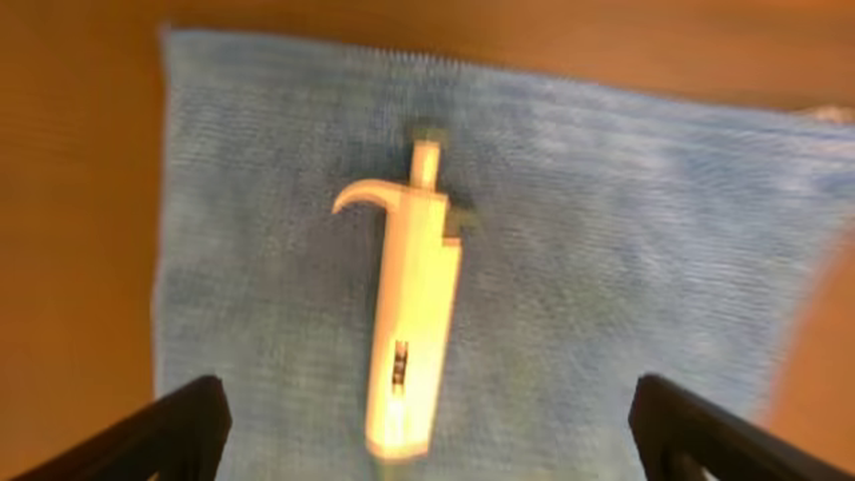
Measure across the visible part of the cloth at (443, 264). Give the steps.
Real size ~ 31.3 cm
Endpoints: (161, 253), (814, 280)
Size in pixels = sqrt((814 - 161)**2 + (280 - 253)**2) = 654 px
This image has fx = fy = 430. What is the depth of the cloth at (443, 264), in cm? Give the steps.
Distance from the camera = focal length * real size / size in pixels = 430 * 31.3 / 654 = 20.6 cm
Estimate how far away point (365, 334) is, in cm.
21.9
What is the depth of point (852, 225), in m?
0.191
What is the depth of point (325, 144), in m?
0.200
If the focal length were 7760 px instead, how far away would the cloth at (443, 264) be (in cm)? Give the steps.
Distance from the camera = focal length * real size / size in pixels = 7760 * 31.3 / 654 = 371.4 cm
